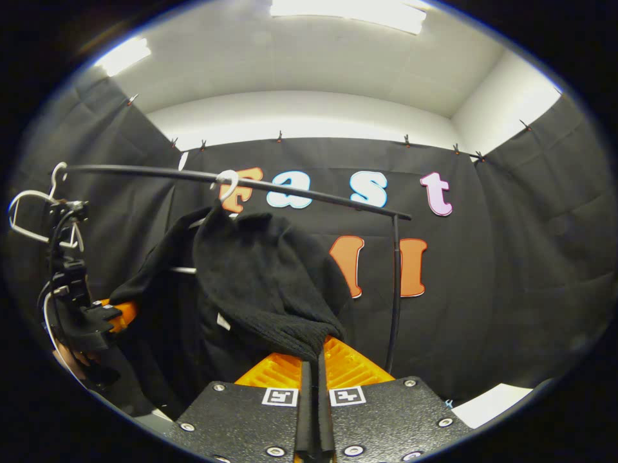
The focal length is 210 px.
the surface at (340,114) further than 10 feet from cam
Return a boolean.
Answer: false
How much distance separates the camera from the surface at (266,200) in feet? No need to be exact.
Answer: around 4 feet
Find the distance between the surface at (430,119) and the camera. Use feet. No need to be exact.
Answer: around 6 feet
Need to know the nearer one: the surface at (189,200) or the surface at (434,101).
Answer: the surface at (189,200)
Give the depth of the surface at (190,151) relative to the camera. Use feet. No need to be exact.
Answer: around 4 feet
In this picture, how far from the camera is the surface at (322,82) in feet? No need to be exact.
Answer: around 6 feet
